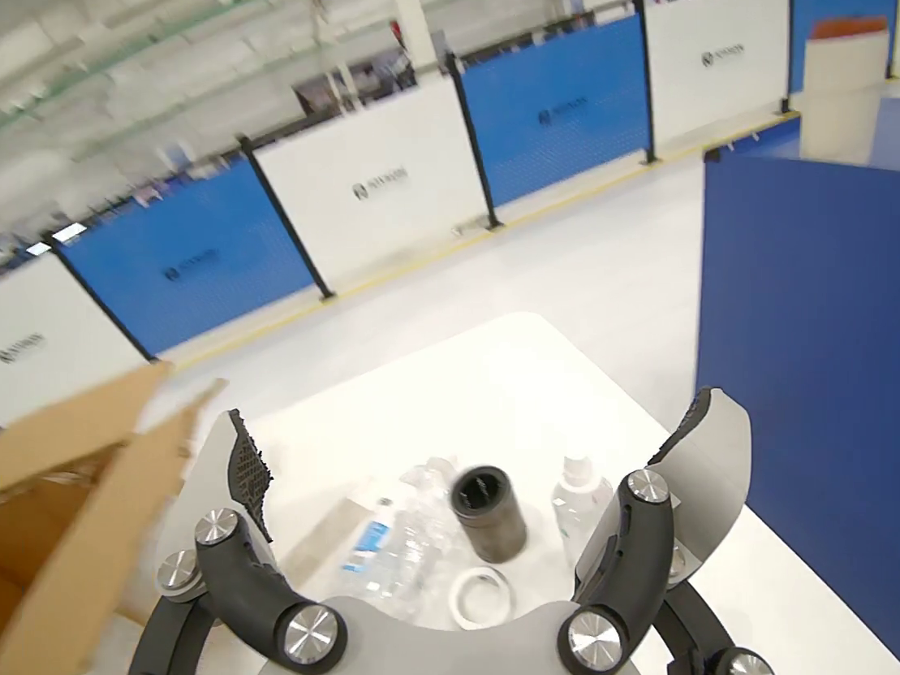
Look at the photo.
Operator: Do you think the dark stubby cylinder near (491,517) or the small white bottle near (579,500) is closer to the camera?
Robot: The small white bottle
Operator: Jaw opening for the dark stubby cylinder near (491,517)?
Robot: 1.8 inches
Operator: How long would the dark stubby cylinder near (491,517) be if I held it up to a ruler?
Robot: 3.2 inches
